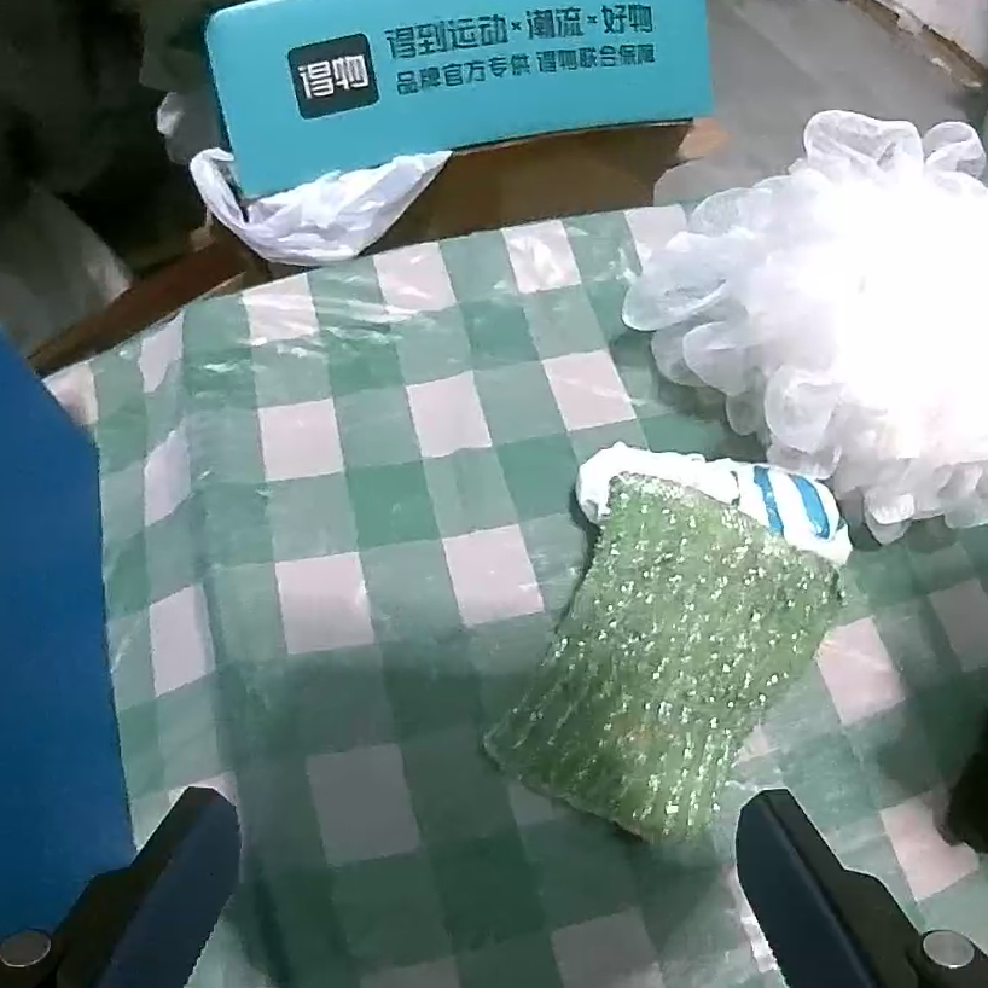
[request] Turn this picture through a half turn: is the blue cardboard box at pixel 4,603 then on the left or right of it? Format: JSON
[reply] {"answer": "right"}
[request] If the picture stays fixed, which way must the frame move to put the glittery green sponge cloth at pixel 663,669 in the centre, right or left? Format: JSON
[reply] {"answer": "right"}
